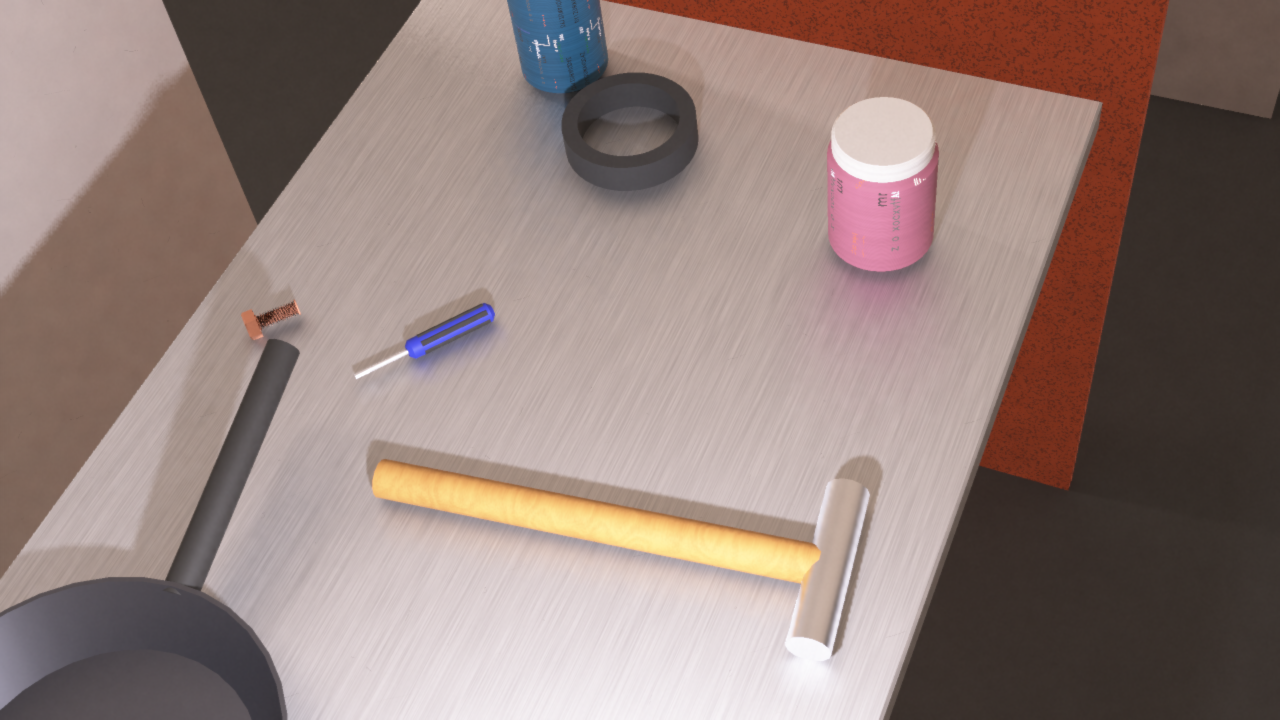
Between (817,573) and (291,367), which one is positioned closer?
(817,573)

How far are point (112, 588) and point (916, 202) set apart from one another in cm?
55.7

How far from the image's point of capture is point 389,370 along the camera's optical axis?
109.6cm

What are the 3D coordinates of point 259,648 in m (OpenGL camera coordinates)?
(-0.218, -0.165, -0.924)

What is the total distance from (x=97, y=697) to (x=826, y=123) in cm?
64.1

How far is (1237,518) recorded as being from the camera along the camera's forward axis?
1959mm

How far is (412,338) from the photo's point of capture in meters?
1.093

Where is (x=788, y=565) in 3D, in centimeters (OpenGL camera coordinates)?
(8.7, -12.1, -94.9)

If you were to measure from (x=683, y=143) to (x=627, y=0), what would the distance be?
0.534 meters

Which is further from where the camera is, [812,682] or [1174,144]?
[1174,144]

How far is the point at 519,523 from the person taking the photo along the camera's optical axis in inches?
39.17

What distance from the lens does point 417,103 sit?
125.6 centimetres

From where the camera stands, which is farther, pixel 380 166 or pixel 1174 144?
pixel 1174 144

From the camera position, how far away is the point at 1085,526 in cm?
197.3

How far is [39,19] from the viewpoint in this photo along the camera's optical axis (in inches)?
55.93

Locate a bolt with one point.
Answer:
(267, 318)

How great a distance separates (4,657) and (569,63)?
0.575 m

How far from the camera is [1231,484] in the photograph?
6.523ft
